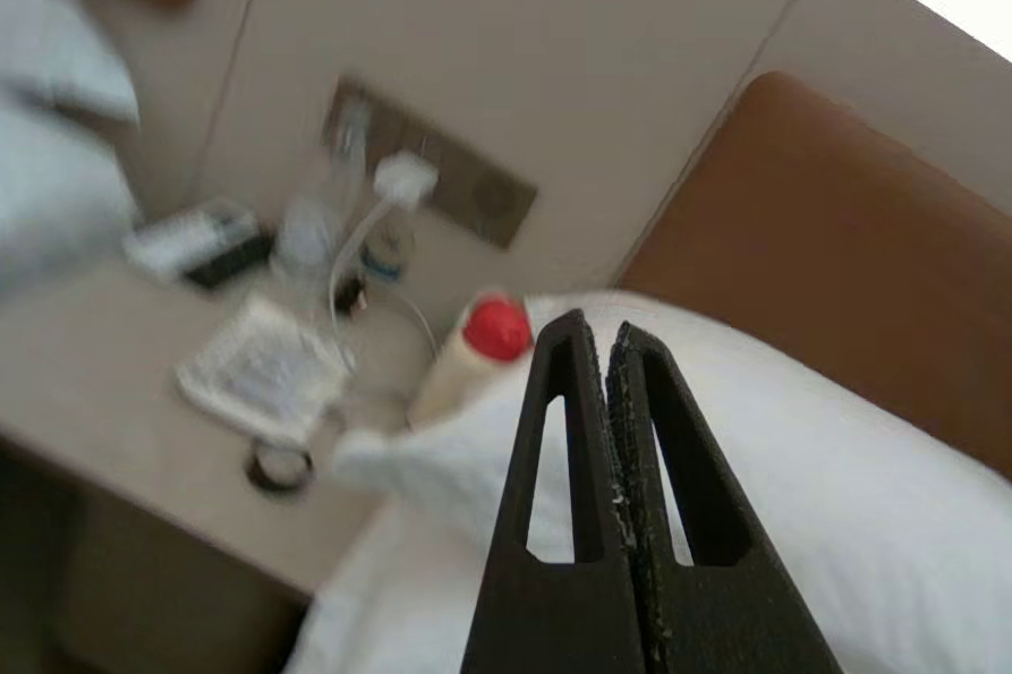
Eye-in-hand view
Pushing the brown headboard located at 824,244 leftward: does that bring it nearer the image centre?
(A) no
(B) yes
(B)
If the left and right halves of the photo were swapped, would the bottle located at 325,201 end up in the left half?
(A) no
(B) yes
(A)
